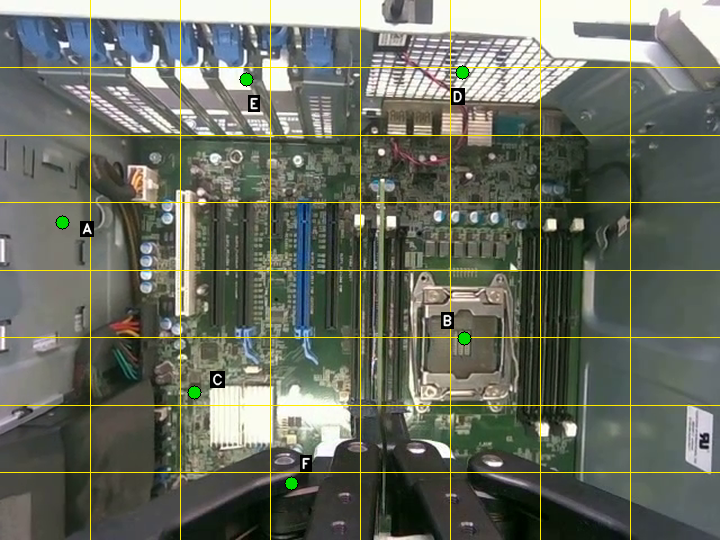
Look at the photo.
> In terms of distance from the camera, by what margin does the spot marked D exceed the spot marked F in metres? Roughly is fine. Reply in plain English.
Something like 0.15 meters.
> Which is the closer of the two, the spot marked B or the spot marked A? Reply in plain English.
The spot marked A, I think.
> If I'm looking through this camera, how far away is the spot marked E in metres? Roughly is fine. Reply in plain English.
About 0.21 meters.
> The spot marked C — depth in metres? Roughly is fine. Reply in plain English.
Depth: 0.32 meters.
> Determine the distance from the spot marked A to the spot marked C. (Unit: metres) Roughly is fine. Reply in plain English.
Straight line: 0.15 meters.
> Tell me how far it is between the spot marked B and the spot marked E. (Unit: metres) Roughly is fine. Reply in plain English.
I get 0.22 meters.
